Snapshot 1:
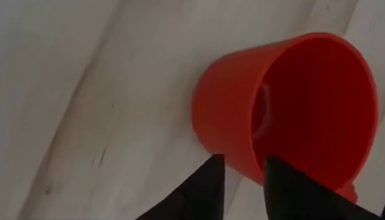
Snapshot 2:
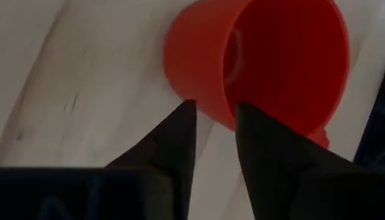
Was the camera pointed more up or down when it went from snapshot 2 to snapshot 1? up
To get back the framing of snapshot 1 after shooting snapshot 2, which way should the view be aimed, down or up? up
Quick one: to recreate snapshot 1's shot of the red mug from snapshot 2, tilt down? no
